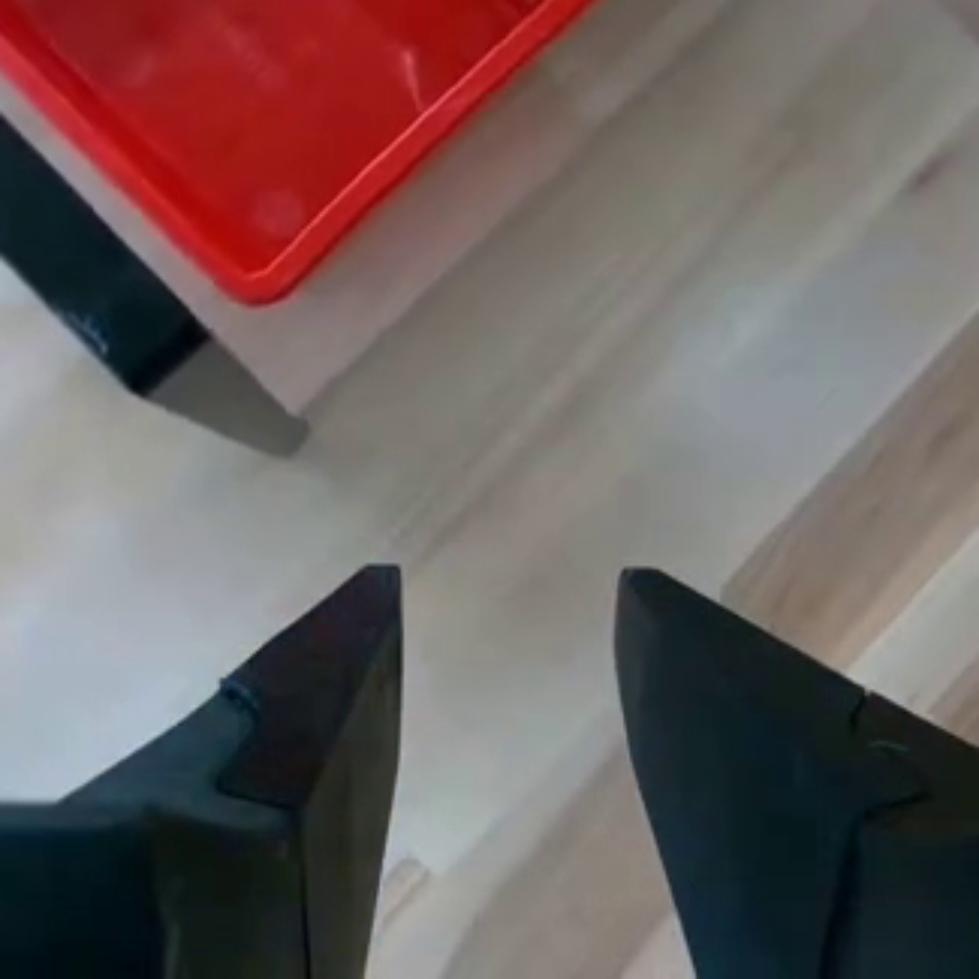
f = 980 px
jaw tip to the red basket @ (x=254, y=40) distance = 7 in
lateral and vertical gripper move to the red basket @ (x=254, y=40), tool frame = 2 in to the left / 3 in up
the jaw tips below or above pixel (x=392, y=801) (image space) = above
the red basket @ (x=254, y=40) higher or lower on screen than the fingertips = higher
